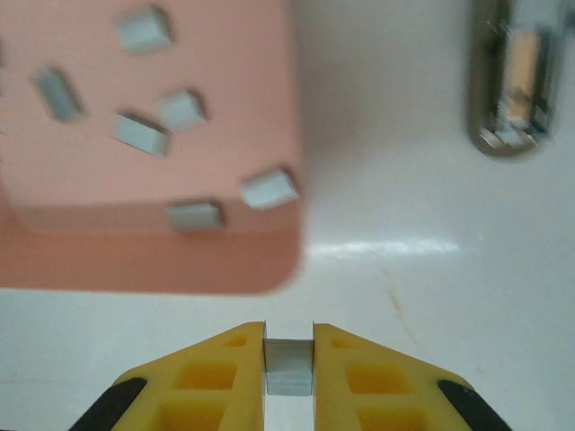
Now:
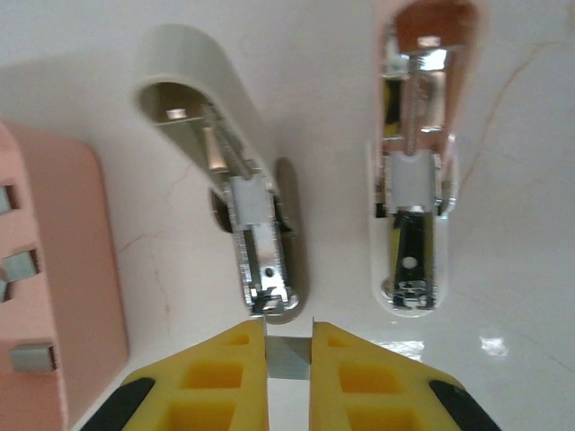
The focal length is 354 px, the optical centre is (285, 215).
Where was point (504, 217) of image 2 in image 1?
out of view
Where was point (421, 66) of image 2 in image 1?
out of view
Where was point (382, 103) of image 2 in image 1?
out of view
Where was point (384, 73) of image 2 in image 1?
out of view
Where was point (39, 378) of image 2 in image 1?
[201, 237]
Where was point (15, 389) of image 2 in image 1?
[181, 247]
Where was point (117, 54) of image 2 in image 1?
out of view
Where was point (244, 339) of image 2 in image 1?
on the gripper
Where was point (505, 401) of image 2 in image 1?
out of view
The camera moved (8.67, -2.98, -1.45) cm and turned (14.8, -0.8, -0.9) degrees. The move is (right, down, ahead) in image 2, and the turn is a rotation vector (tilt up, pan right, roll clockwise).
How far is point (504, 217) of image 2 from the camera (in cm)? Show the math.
Match in image 1: out of view, so can't triangulate
Estimated depth ≈ 12.6 cm
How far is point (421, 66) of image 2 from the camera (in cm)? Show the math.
Match in image 1: out of view, so can't triangulate
Estimated depth ≈ 7.8 cm
